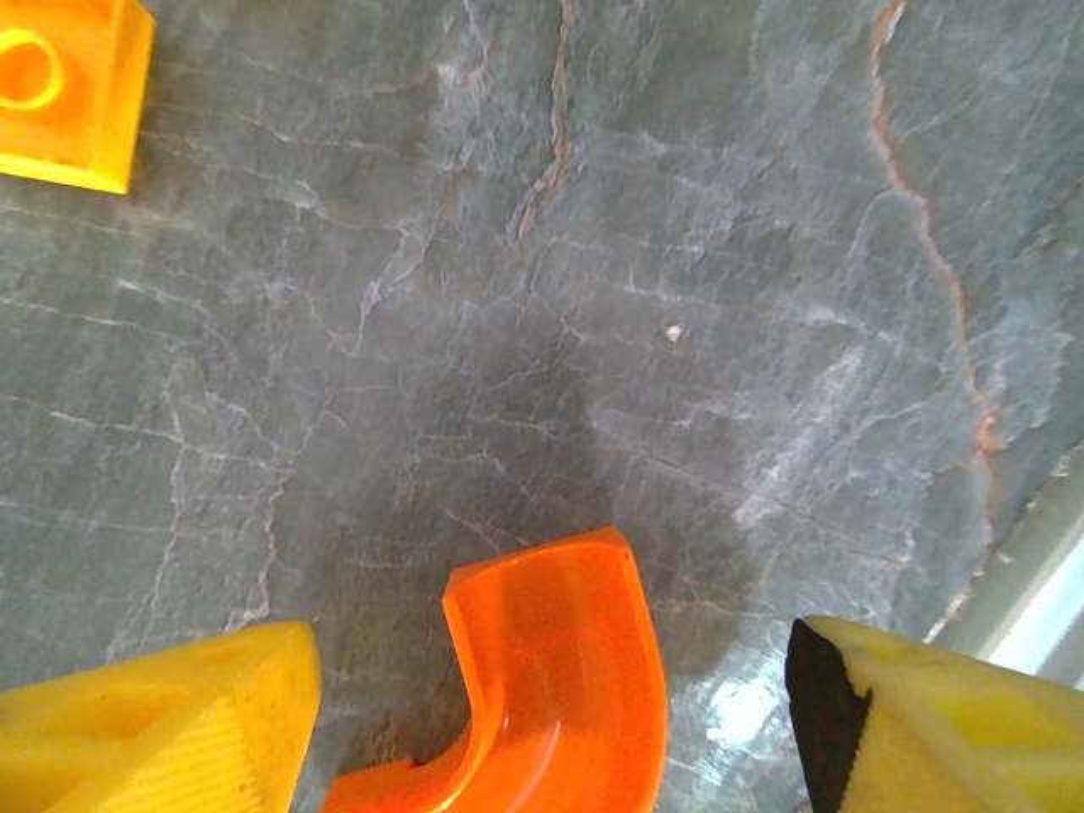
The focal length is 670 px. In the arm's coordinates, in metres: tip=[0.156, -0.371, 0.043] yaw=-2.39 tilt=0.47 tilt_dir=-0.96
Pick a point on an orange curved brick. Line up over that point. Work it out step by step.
Orange curved brick: pixel (547, 619)
Spot straight below the gripper: (534, 608)
Error right in the picture ≈ 0.002 m
Error up in the picture ≈ -0.002 m
Picture right, in the arm's axes = (cos(yaw), sin(yaw)) = (cos(-2.39), sin(-2.39)) = (-0.731, -0.683)
Picture up, in the arm's axes = (-sin(yaw), cos(yaw)) = (0.683, -0.731)
Move = error right × picture right + error up × picture up = 0.002 × (-0.731, -0.683) + (-0.002) × (0.683, -0.731) = (-0.003, 0.000) m
Target = tip + move = (0.156, -0.371) + (-0.003, 0.000) = (0.153, -0.371) m
Length of the move = √((-0.003)² + 0.000²) = 0.003 m
Lined up before moving (within 0.02 m)? 0.003 < 0.02, so yes
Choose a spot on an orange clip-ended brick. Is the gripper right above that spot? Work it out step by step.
Orange clip-ended brick: pixel (73, 55)
Spot straight below the gripper: (534, 608)
Error right in the picture ≈ -0.075 m
Error up in the picture ≈ 0.095 m
Picture right, in the arm's axes = (cos(yaw), sin(yaw)) = (cos(-2.39), sin(-2.39)) = (-0.731, -0.683)
Picture up, in the arm's axes = (-sin(yaw), cos(yaw)) = (0.683, -0.731)
Move = error right × picture right + error up × picture up = -0.075 × (-0.731, -0.683) + 0.095 × (0.683, -0.731) = (0.120, -0.018) m
Target = tip + move = (0.156, -0.371) + (0.120, -0.018) = (0.276, -0.389) m
Length of the move = √(0.120² + (-0.018)²) = 0.121 m
Lined up (within 0.02 m)? 0.121 ≥ 0.02, so no
